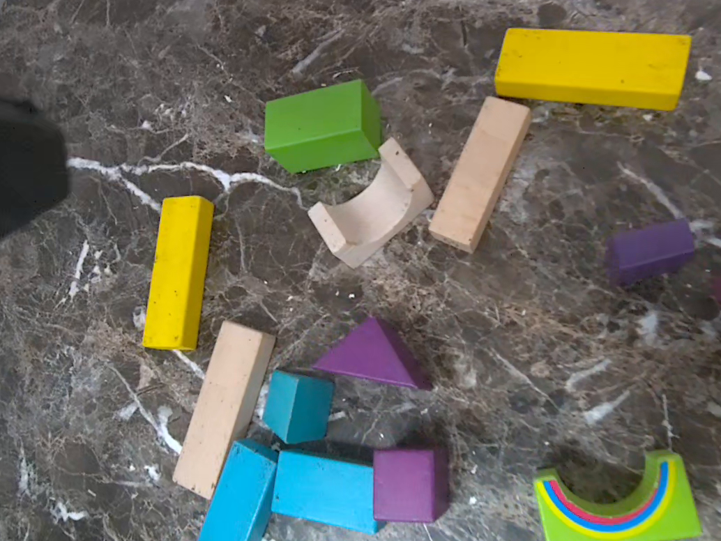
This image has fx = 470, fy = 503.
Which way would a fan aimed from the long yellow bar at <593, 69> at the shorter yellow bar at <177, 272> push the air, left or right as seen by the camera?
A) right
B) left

B

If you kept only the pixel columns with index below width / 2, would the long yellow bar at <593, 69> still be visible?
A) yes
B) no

B

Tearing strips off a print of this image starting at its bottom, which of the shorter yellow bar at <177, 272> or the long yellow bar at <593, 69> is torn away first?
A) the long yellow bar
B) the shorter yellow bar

B

